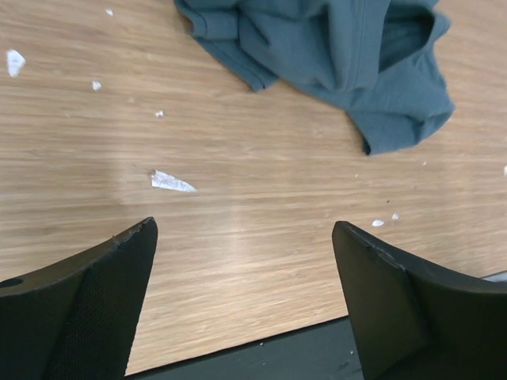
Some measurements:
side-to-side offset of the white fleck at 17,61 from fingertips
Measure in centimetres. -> left by 14.7
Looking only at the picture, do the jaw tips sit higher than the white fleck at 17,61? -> no
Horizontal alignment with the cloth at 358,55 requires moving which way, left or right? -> right
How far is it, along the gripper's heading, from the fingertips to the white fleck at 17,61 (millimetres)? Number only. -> 110
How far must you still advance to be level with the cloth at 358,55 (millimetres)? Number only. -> 156
